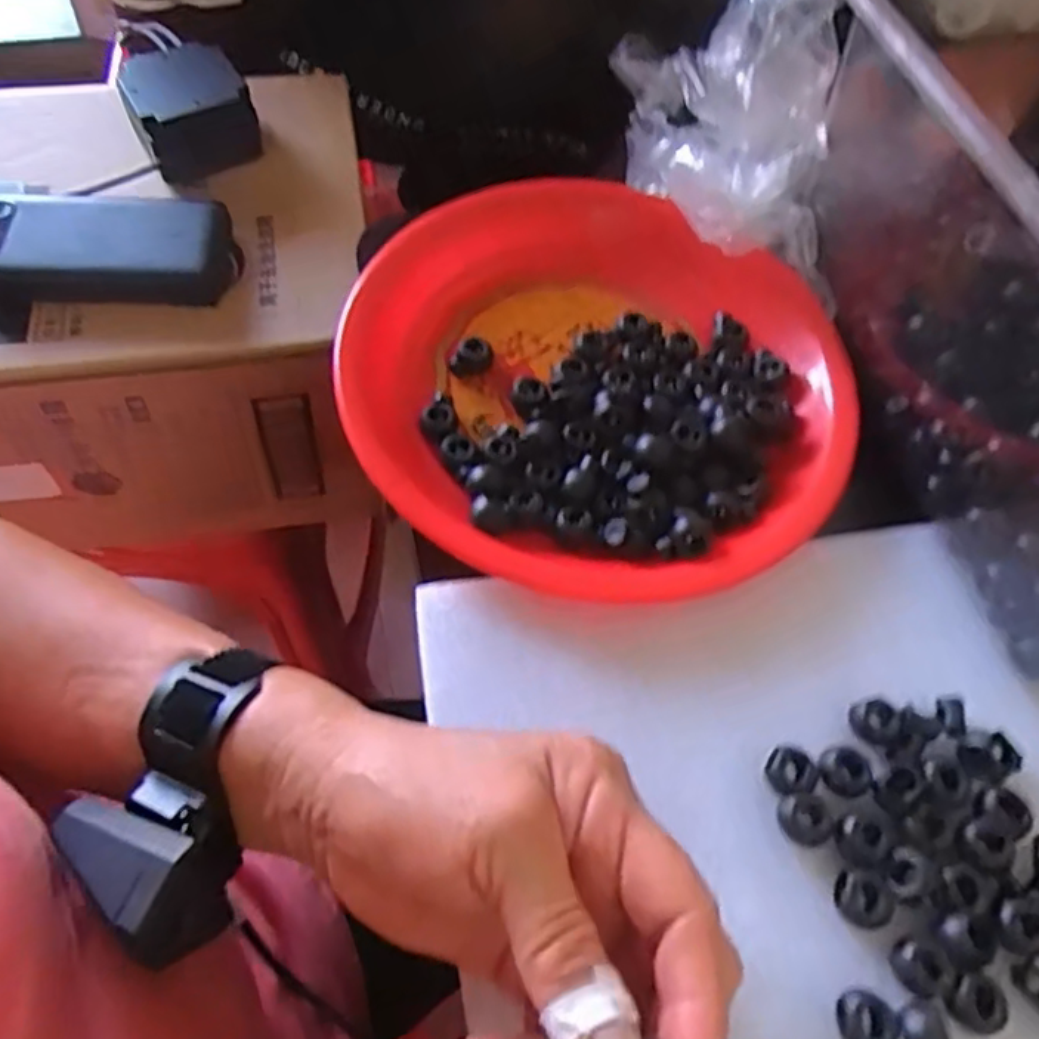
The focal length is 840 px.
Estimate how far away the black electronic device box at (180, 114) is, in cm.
58.0
